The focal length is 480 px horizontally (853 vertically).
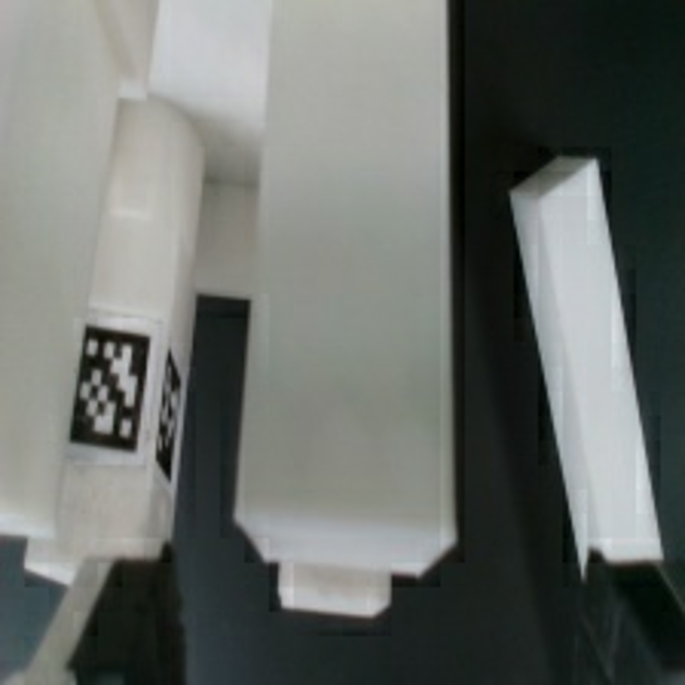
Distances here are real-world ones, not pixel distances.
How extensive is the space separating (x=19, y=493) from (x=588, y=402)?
0.166 metres

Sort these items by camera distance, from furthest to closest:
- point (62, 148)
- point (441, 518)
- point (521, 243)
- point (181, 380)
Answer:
point (521, 243)
point (181, 380)
point (62, 148)
point (441, 518)

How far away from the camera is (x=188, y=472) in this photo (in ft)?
0.673

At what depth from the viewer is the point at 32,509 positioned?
0.087 meters

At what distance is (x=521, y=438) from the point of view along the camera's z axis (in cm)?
20.4

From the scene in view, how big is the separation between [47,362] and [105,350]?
0.186 feet

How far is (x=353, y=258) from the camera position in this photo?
0.074 metres

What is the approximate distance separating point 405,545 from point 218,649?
16.8 cm

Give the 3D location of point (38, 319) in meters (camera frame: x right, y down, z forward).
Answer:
(-0.056, -0.002, 0.087)

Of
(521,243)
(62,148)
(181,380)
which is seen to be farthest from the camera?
(521,243)

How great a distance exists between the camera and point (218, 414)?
20.2 centimetres

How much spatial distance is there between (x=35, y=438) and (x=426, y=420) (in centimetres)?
7.0

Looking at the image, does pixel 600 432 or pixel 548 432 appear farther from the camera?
pixel 548 432

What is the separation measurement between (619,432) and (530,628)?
0.070 meters

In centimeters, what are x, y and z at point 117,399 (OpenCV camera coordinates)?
(-6.7, 1.0, 14.1)

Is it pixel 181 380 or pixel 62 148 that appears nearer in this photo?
pixel 62 148

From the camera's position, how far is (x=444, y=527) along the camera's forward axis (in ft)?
0.220

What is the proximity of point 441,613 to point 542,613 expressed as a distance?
1.74 inches

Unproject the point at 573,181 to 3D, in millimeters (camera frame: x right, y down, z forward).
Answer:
(75, -29, 160)

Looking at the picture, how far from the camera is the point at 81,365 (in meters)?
0.143

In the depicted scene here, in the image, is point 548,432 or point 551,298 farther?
point 548,432

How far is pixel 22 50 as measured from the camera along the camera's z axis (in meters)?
0.082

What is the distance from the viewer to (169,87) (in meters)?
0.158
